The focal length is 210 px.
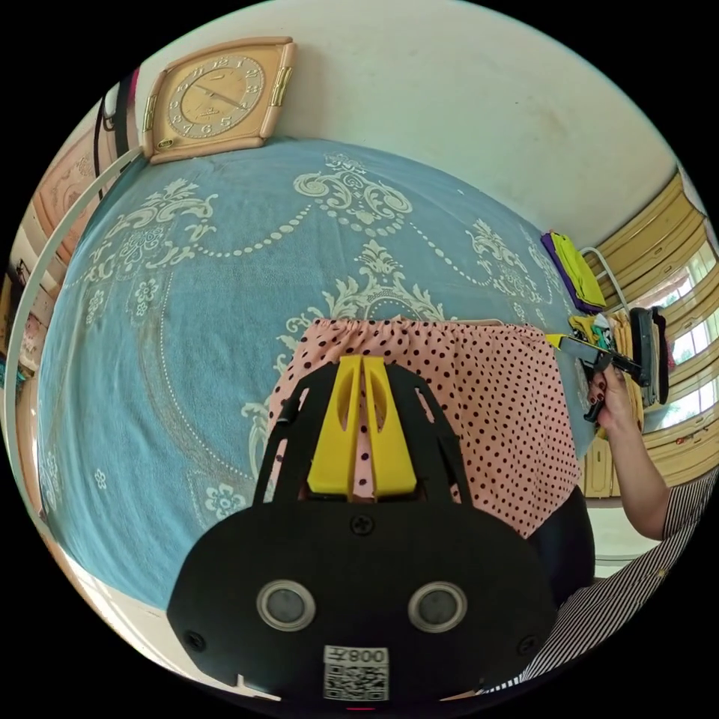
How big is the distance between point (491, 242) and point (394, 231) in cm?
26.5

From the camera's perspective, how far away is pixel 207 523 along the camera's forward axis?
0.351 ft

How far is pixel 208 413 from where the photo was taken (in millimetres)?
137

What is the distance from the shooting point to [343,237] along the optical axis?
23.2cm

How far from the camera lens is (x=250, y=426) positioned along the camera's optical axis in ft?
0.476

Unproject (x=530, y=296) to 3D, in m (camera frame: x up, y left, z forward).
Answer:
(0.148, -0.360, 0.353)

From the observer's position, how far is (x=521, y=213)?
0.566 metres

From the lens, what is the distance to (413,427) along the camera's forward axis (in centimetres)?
8.0

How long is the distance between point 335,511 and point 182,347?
185mm

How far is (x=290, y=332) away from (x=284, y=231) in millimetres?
136

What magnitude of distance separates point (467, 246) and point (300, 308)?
0.323m

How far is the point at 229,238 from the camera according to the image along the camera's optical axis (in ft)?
0.611

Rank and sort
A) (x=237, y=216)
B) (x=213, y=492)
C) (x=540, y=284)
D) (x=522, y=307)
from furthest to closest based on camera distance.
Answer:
(x=540, y=284) → (x=522, y=307) → (x=237, y=216) → (x=213, y=492)

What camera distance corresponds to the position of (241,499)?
0.408ft

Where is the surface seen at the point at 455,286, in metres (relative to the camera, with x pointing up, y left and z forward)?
(0.111, -0.130, 0.268)

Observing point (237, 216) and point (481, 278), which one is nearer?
point (237, 216)

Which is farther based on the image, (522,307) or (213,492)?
(522,307)

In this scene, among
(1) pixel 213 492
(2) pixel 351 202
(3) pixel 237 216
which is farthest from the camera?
(2) pixel 351 202

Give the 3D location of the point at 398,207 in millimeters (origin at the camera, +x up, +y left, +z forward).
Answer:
(265, -59, 291)

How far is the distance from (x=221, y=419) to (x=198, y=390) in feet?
0.103

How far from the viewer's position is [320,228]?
0.226m

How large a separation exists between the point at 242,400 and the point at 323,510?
0.131 metres

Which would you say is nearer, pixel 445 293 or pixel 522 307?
pixel 445 293
